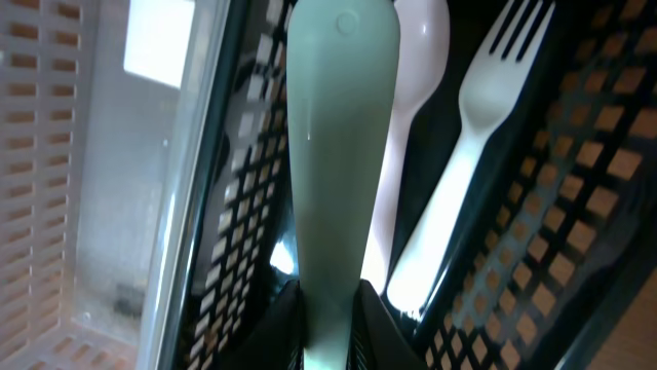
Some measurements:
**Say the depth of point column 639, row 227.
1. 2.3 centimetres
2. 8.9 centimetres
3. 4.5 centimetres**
2

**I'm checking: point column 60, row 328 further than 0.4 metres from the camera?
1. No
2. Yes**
1

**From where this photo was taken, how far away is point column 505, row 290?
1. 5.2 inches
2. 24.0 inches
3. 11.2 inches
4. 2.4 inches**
1

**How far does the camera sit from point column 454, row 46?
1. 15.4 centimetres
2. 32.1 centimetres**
1

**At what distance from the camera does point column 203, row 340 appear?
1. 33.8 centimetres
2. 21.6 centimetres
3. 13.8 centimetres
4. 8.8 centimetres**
3

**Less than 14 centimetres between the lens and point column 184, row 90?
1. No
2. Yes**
2

